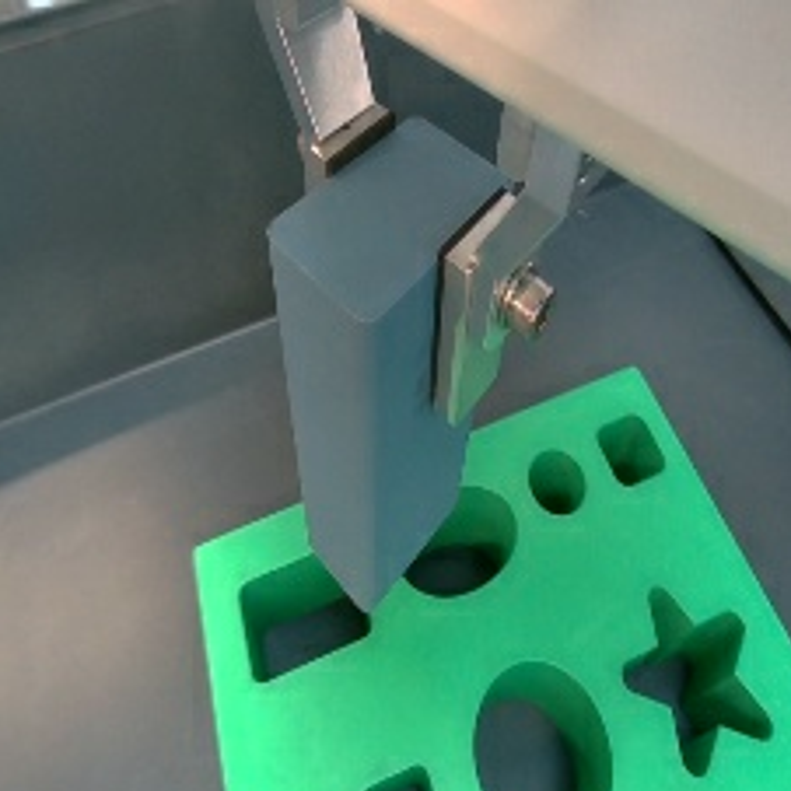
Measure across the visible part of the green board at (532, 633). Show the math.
Real span ≈ 24.2 cm
Edge pixels: (204, 633), (782, 633)
Span in pixels = 782 - 204 = 578 px
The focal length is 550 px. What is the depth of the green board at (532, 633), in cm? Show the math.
Distance from the camera = focal length · real span / span in pixels = 550 · 24.2 / 578 = 23.0 cm
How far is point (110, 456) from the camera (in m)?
0.327
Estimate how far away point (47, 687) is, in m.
0.273
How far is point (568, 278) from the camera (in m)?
0.374
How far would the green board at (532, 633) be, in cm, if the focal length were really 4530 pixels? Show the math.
Distance from the camera = focal length · real span / span in pixels = 4530 · 24.2 / 578 = 189.7 cm
